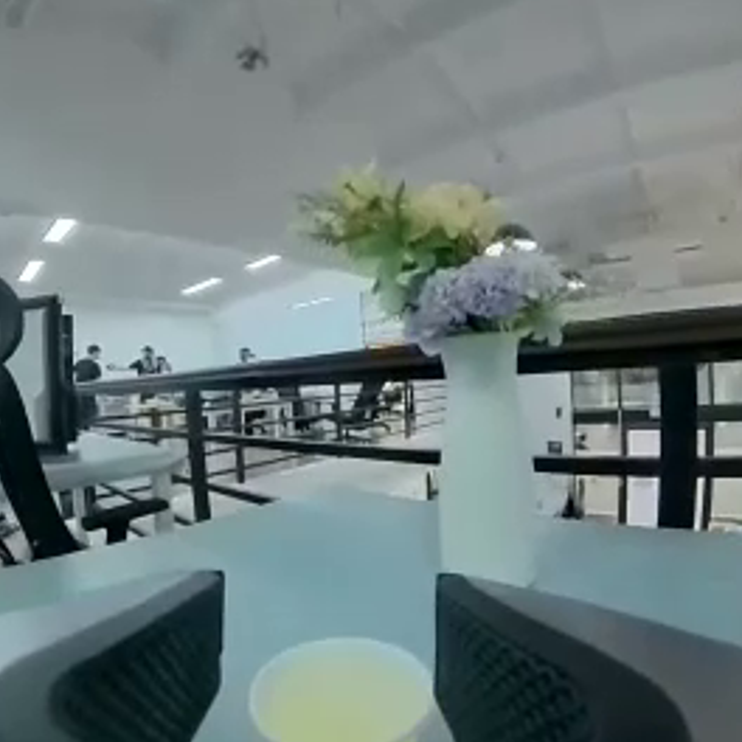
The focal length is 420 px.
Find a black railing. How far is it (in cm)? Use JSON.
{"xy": [678, 344], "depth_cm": 53.0}
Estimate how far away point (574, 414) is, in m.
6.331
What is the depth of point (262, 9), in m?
2.502
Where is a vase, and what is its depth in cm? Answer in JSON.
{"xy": [484, 524], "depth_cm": 36.6}
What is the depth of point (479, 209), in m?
0.352
